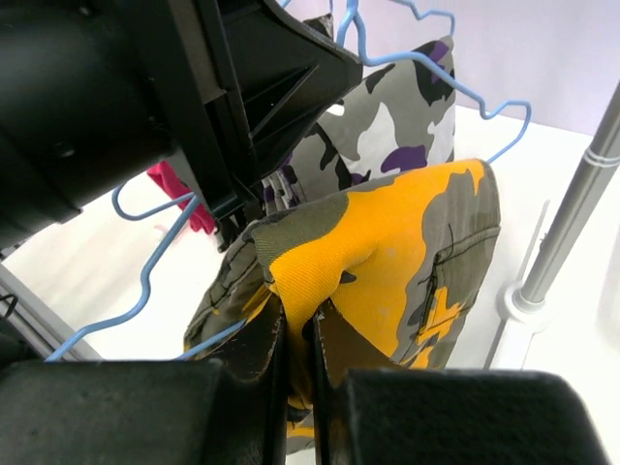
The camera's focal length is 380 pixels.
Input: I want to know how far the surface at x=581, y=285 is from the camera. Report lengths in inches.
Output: about 18.6 inches
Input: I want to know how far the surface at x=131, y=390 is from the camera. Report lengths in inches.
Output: about 1.3 inches
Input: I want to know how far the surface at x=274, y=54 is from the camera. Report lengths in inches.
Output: about 5.3 inches
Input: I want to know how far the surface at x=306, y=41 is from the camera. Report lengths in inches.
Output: about 5.6 inches
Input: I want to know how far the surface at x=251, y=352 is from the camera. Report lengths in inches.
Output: about 3.1 inches
